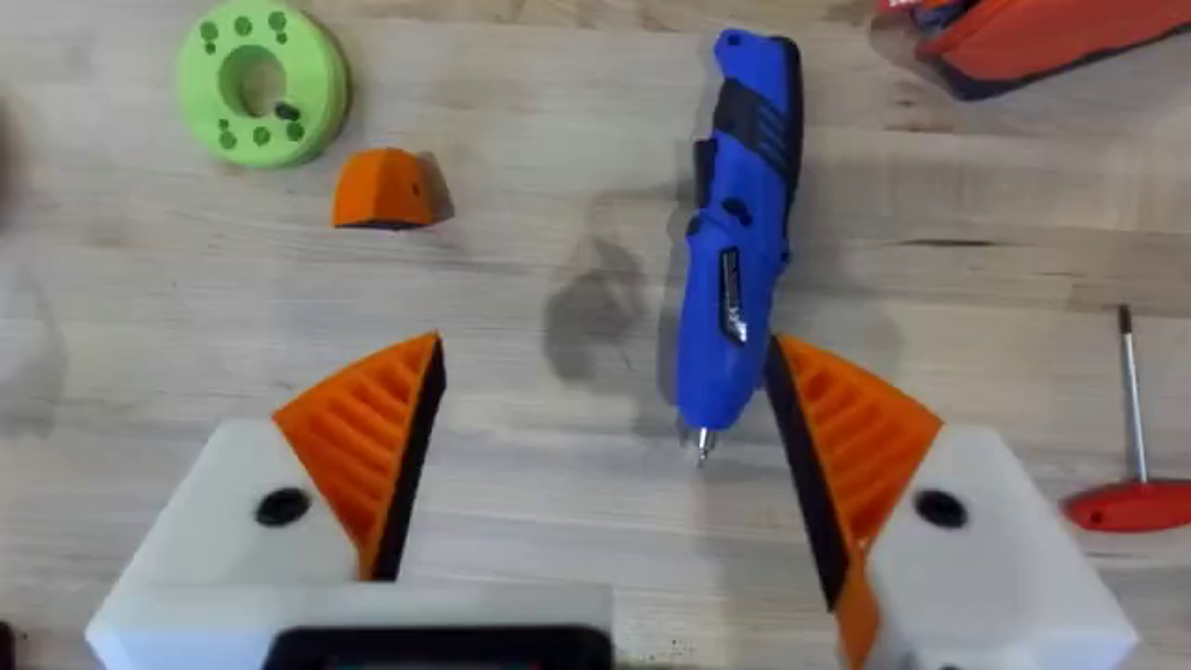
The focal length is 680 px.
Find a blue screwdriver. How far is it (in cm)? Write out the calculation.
Pixel: (739, 242)
Endpoints: (709, 446), (763, 36)
Span in the image = √((763 - 709)² + (446 - 36)²) = 414 px
Real span ≈ 21.2 cm
Distance from the camera = focal length · real span / span in the image = 680 · 21.2 / 414 = 34.8 cm
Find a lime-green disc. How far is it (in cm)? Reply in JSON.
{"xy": [261, 84], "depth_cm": 38.0}
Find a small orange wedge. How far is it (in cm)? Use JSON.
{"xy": [388, 190], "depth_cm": 31.8}
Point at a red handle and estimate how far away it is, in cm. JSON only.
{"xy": [1139, 507], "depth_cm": 37.1}
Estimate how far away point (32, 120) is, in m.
0.392
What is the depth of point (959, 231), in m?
0.372
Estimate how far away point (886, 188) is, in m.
0.371
